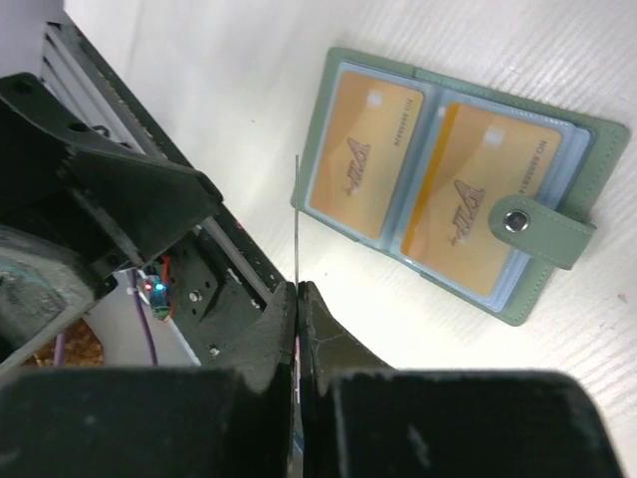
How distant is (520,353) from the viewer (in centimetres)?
22.6

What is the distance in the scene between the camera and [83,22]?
444mm

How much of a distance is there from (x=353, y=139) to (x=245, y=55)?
0.12m

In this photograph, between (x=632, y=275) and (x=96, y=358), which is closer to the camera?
(x=632, y=275)

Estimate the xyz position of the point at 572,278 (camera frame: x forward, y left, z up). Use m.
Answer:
(0.204, -0.118, -0.018)

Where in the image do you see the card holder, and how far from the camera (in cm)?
(598, 164), 18.7 cm

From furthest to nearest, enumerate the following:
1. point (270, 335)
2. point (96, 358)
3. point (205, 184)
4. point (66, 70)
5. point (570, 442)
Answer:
point (96, 358), point (66, 70), point (205, 184), point (270, 335), point (570, 442)

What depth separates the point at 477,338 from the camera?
0.24m

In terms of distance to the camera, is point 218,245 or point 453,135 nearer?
point 453,135

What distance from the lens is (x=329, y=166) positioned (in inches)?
10.49

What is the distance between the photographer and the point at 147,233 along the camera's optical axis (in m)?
0.17

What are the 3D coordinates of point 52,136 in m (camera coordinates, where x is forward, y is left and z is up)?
(0.168, 0.107, 0.041)

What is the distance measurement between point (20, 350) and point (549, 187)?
215 millimetres

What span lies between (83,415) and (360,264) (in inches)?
9.90

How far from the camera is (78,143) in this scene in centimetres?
16.6

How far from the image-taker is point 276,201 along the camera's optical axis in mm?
315

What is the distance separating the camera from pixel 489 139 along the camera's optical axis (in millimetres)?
206

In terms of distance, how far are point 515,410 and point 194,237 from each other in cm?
37.2
